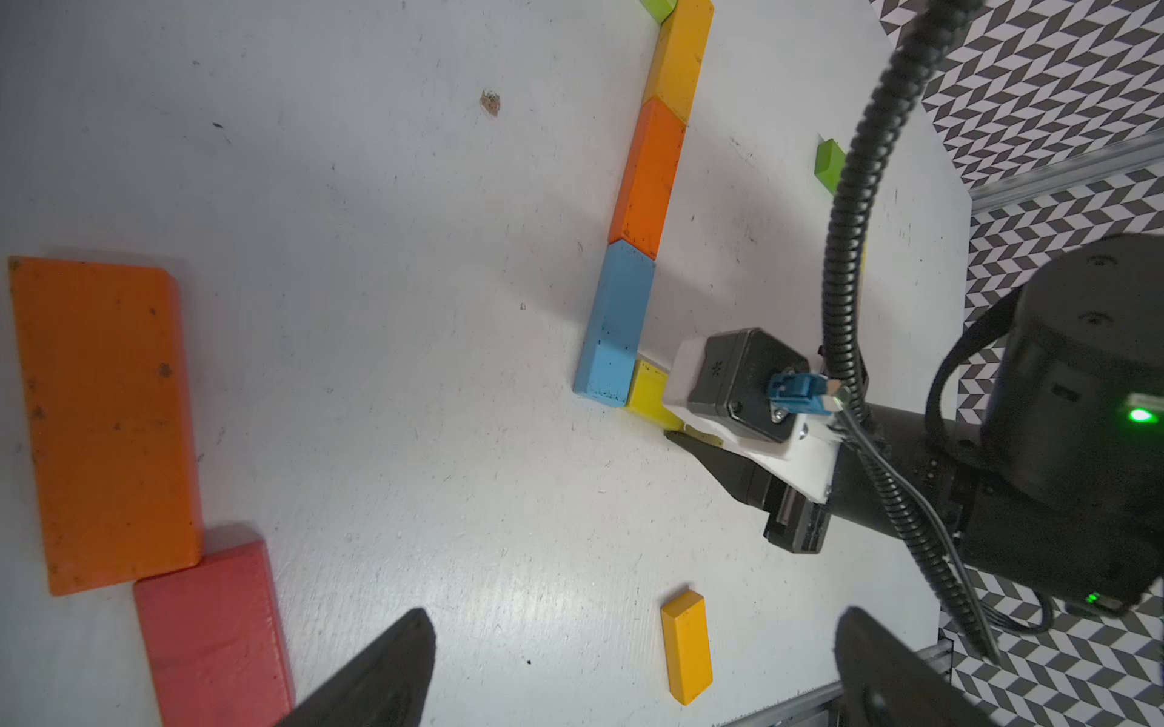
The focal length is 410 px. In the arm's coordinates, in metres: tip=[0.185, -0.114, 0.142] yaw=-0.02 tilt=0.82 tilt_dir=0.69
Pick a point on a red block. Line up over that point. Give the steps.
Red block: pixel (208, 612)
Spot straight below the gripper: (447, 506)
Error right in the image ≈ -0.081 m
Error up in the image ≈ -0.019 m
Image right, in the arm's axes = (cos(yaw), sin(yaw)) = (cos(-0.02), sin(-0.02)) = (1.000, -0.020)
Image up, in the arm's axes = (-sin(yaw), cos(yaw)) = (0.020, 1.000)
Move = error right × image right + error up × image up = -0.081 × (1.000, -0.020) + (-0.019) × (0.020, 1.000) = (-0.081, -0.017) m
Target = tip + move = (0.185, -0.114) + (-0.081, -0.017) = (0.104, -0.131) m
Length of the move = √((-0.081)² + (-0.017)²) = 0.083 m
Lined up before the move (within 0.02 m)? 0.083 ≥ 0.02, so no
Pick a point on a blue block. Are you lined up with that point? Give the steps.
Blue block: pixel (628, 268)
Spot straight below the gripper: (447, 506)
Error right in the image ≈ 0.097 m
Error up in the image ≈ 0.119 m
Image right, in the arm's axes = (cos(yaw), sin(yaw)) = (cos(-0.02), sin(-0.02)) = (1.000, -0.020)
Image up, in the arm's axes = (-sin(yaw), cos(yaw)) = (0.020, 1.000)
Move = error right × image right + error up × image up = 0.097 × (1.000, -0.020) + 0.119 × (0.020, 1.000) = (0.099, 0.117) m
Target = tip + move = (0.185, -0.114) + (0.099, 0.117) = (0.284, 0.003) m
Length of the move = √(0.099² + 0.117²) = 0.153 m
Lined up (within 0.02 m)? 0.153 ≥ 0.02, so no
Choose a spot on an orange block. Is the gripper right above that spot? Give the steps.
Orange block: pixel (652, 162)
Spot straight below the gripper: (447, 506)
Error right in the image ≈ 0.115 m
Error up in the image ≈ 0.184 m
Image right, in the arm's axes = (cos(yaw), sin(yaw)) = (cos(-0.02), sin(-0.02)) = (1.000, -0.020)
Image up, in the arm's axes = (-sin(yaw), cos(yaw)) = (0.020, 1.000)
Move = error right × image right + error up × image up = 0.115 × (1.000, -0.020) + 0.184 × (0.020, 1.000) = (0.119, 0.182) m
Target = tip + move = (0.185, -0.114) + (0.119, 0.182) = (0.304, 0.068) m
Length of the move = √(0.119² + 0.182²) = 0.217 m
Lined up (within 0.02 m)? 0.217 ≥ 0.02, so no
